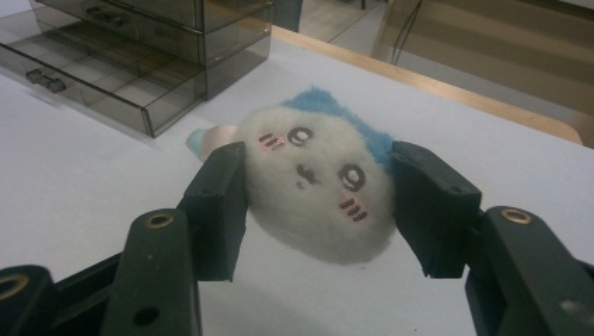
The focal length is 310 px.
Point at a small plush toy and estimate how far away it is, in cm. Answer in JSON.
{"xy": [320, 185], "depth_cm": 9.1}
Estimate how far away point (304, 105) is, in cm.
10.1
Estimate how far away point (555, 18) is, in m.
1.147
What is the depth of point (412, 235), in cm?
8.7
